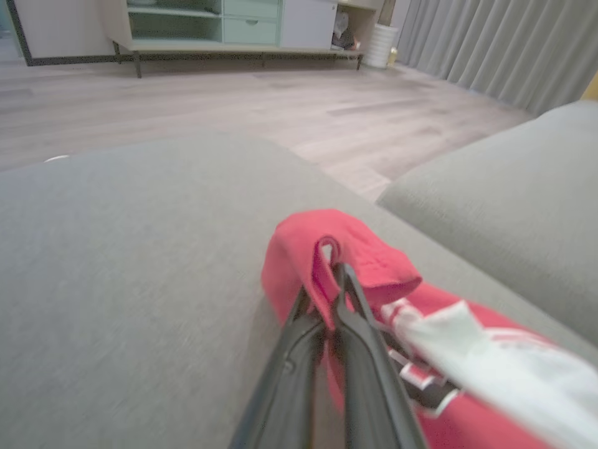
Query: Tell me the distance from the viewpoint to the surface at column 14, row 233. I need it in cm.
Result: Roughly 28.6 cm from the viewpoint.
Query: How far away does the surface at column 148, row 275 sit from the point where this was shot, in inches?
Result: Maybe 10.0 in.
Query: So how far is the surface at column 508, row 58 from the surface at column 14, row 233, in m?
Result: approx 3.842 m
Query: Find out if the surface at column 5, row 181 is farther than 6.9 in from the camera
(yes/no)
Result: yes
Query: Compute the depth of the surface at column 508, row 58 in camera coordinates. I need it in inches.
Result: It's about 114.1 in away.
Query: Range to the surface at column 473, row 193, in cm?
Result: About 49.8 cm from the camera.
